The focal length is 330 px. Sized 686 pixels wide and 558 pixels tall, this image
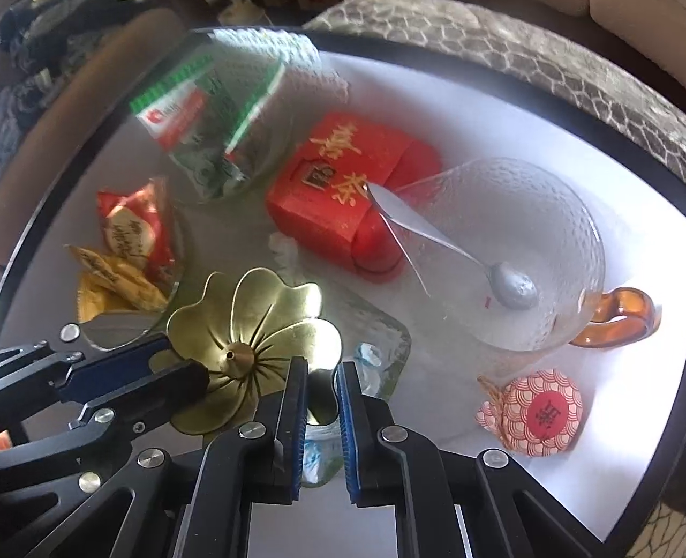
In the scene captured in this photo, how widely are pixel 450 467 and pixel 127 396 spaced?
0.106m

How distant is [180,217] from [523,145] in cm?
18.0

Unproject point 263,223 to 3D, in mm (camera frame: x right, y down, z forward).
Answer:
(-49, -34, 199)

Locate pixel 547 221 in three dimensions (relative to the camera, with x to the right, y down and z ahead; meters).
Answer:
(0.105, -0.029, 0.144)

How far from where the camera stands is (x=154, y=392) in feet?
0.333

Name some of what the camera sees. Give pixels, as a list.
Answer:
- square green glass tray (394, 345)

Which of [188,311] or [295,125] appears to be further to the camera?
[295,125]

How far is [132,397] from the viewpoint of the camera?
9.4cm

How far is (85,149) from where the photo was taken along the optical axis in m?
0.157

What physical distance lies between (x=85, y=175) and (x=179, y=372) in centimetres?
16.2

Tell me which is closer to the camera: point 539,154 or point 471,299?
point 539,154

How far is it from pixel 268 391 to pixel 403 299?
9.8 cm

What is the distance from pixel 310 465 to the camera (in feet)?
0.500

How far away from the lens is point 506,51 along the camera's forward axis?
10.33 inches

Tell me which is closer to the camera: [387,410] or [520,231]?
[387,410]

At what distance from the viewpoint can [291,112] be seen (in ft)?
0.567

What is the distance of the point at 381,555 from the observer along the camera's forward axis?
0.497ft

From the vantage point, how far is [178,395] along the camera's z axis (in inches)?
4.32
